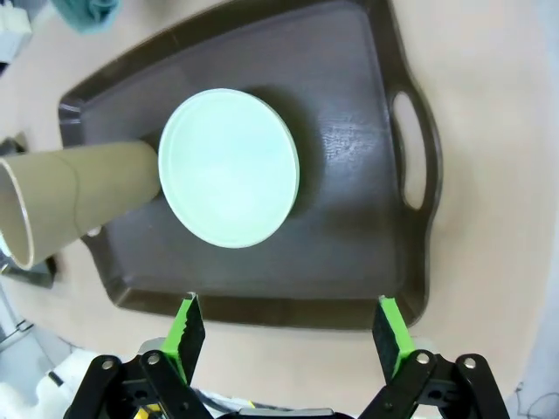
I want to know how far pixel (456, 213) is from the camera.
approx. 22.7 centimetres

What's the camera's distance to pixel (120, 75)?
approx. 28.9 centimetres

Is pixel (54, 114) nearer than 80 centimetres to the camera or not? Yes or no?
yes

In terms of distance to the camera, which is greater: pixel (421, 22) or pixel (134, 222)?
pixel (134, 222)

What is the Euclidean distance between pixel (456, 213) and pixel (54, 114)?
approx. 50.8 centimetres

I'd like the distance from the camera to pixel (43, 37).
approx. 33.0 centimetres

